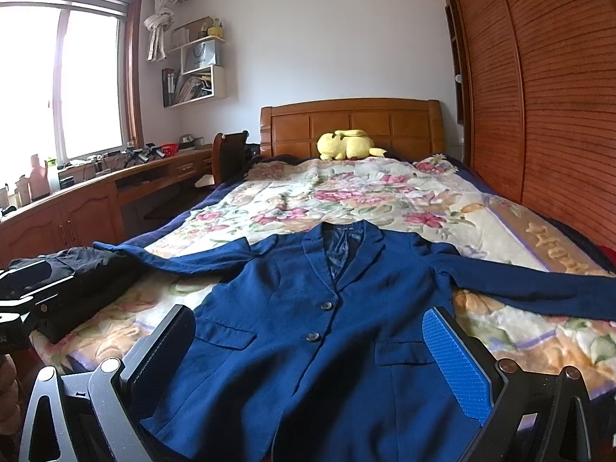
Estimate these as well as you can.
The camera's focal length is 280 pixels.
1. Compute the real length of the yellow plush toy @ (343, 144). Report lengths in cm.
I'd guess 37.5 centimeters.
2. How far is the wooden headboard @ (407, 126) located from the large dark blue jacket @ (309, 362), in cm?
195.5 centimeters or so.
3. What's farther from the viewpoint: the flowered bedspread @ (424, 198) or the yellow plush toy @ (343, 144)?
The yellow plush toy is farther.
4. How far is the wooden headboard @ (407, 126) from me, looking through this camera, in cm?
I'd estimate 187.9 centimeters.
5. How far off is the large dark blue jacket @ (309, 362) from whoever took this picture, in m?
0.310 meters from the camera.
